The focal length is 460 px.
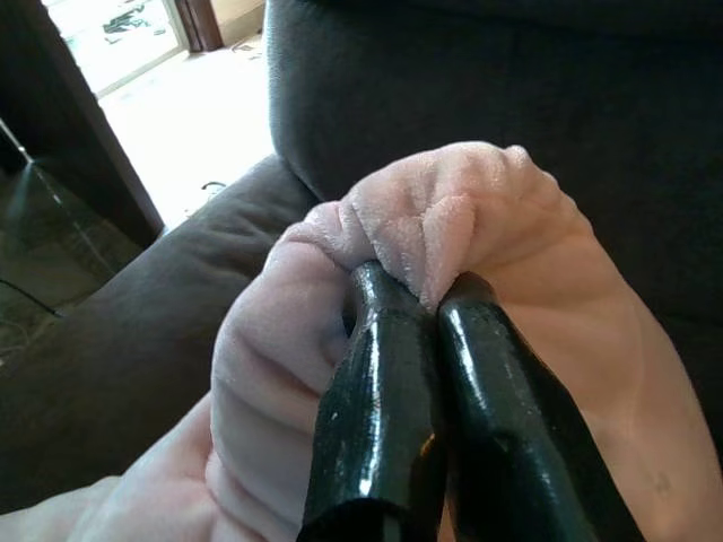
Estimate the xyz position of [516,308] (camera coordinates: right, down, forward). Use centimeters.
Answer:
(3.9, 1.2, 11.4)

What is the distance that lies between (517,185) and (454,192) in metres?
0.022

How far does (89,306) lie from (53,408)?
4.16 inches

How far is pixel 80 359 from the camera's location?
368mm

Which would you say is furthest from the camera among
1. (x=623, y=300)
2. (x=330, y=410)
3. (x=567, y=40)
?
(x=567, y=40)

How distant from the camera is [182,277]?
43.1 cm

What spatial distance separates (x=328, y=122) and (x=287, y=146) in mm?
80

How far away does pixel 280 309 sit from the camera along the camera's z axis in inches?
4.10

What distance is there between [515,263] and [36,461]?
0.359m

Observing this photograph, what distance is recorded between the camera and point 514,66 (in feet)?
1.156

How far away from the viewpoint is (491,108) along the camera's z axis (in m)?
0.366

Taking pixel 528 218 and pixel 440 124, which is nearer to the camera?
pixel 528 218

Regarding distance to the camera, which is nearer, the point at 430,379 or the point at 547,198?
the point at 430,379

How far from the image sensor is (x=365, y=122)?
41.6 centimetres

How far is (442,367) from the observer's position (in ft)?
0.226

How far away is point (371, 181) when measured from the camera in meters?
0.106

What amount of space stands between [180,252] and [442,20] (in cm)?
32.3

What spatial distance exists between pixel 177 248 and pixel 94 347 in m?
0.125

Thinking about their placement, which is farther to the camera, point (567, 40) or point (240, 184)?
point (240, 184)

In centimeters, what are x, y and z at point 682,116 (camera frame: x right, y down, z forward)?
(22.4, -10.1, 31.3)

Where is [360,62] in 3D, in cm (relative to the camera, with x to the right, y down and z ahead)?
(0.1, -17.9, 40.7)

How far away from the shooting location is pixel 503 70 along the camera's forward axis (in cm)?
35.7

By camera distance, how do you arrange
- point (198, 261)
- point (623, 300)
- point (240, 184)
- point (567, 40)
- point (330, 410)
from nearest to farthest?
point (330, 410)
point (623, 300)
point (567, 40)
point (198, 261)
point (240, 184)
